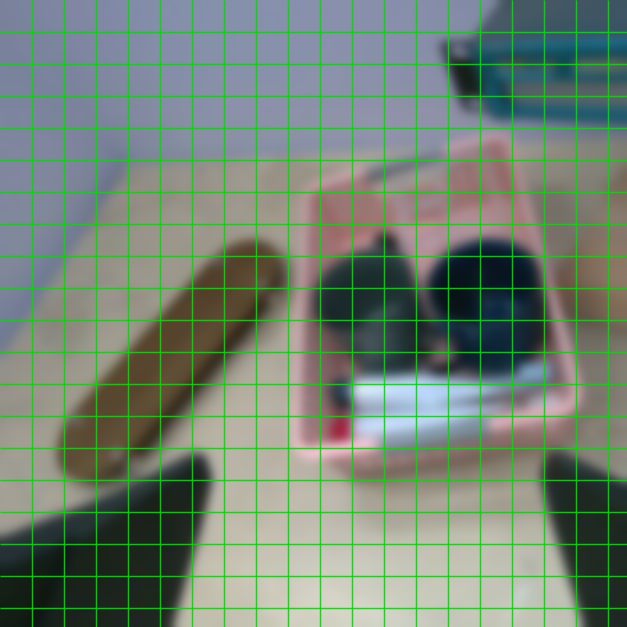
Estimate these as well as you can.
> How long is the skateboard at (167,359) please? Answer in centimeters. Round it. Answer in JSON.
{"answer_cm": 31}
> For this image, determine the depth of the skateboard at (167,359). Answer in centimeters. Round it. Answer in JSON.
{"answer_cm": 59}
